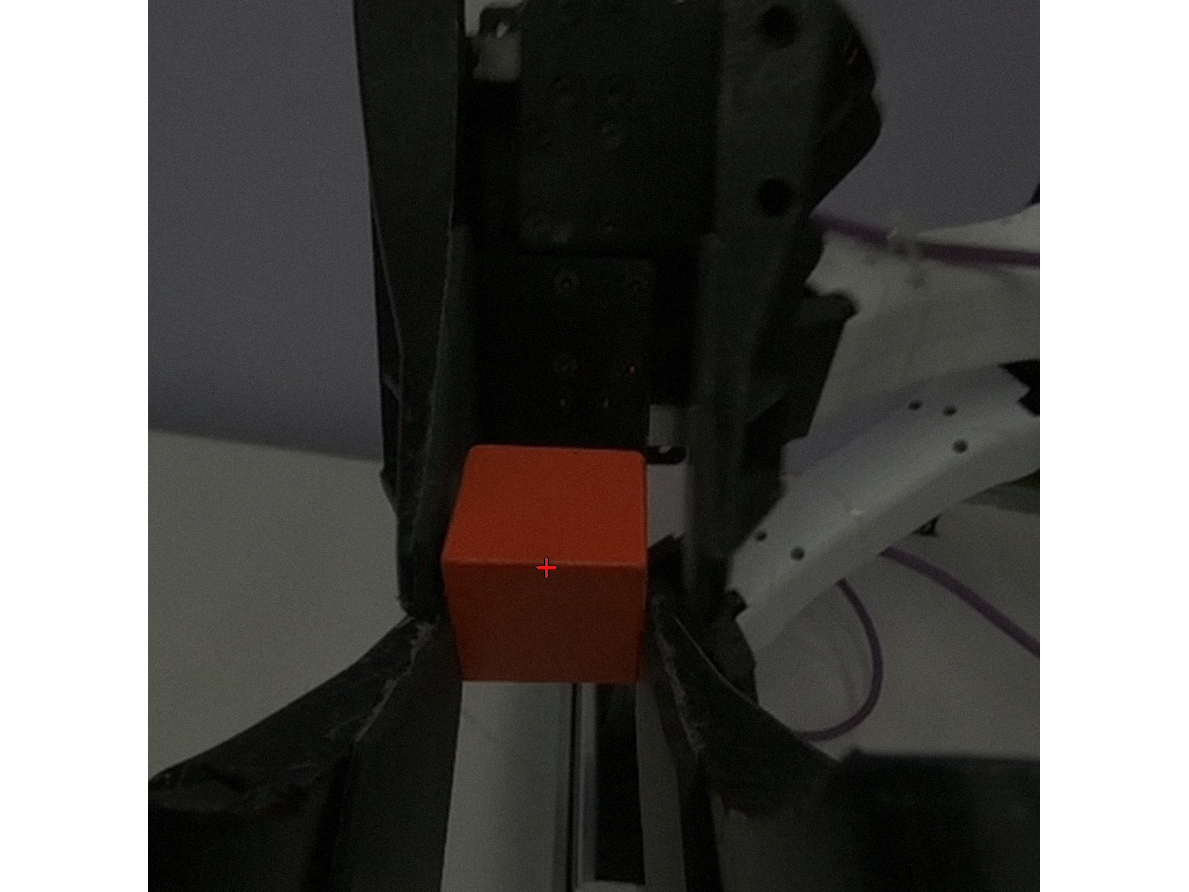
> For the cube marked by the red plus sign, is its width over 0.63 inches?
Yes.
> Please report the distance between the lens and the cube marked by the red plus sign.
The scene depth at the cube marked by the red plus sign is 5.0 inches.
